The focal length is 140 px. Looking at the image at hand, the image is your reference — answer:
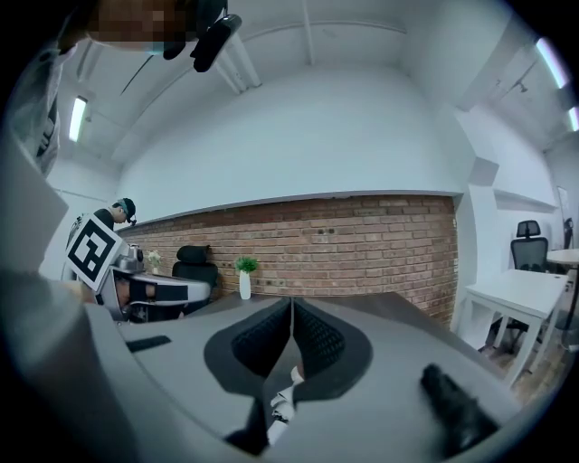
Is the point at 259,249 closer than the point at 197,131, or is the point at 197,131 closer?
the point at 259,249

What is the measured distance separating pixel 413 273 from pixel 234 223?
1428 mm

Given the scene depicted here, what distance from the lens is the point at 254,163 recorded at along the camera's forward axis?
94.3cm

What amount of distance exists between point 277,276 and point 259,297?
201 mm

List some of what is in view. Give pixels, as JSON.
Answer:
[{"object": "umbrella", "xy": [285, 401]}]

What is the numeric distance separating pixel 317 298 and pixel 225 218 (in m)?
0.966

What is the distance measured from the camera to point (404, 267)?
779 millimetres

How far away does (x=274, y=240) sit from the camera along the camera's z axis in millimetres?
996

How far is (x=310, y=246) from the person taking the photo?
3.070 feet

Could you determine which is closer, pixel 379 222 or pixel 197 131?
pixel 379 222

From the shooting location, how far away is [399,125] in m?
0.725

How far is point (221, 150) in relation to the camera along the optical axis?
1039 mm

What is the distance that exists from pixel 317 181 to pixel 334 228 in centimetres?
33.2

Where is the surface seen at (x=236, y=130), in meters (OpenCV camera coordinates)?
(-0.484, -0.923, 1.027)

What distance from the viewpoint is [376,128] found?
30.15 inches

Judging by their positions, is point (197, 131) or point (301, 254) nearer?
point (301, 254)

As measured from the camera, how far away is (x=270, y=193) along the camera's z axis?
0.887m

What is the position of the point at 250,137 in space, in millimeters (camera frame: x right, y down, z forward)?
(-332, -797, 984)
